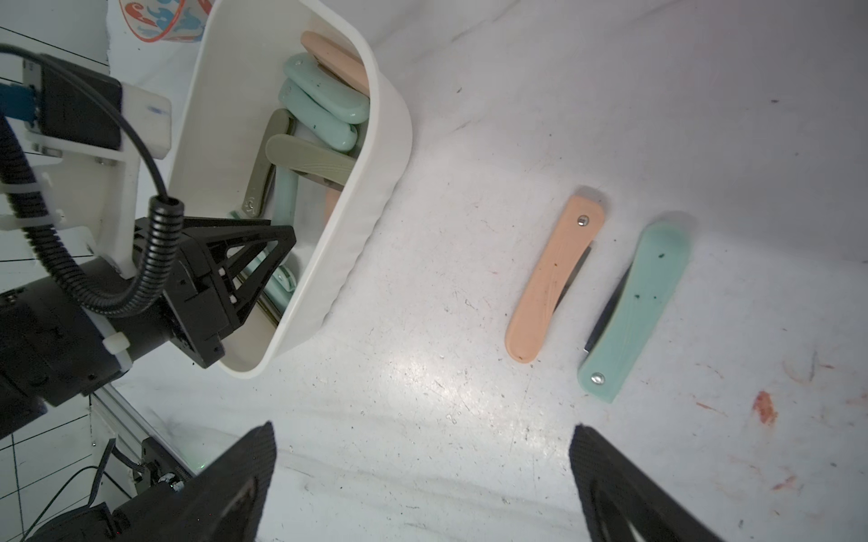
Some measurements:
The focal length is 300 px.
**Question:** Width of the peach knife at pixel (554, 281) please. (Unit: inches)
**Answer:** 0.8in

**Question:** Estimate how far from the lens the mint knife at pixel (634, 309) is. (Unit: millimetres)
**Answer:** 162mm

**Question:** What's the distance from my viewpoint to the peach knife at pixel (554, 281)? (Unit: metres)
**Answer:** 0.178m

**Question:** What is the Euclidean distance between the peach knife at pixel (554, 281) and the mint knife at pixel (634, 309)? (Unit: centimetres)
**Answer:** 4.1cm

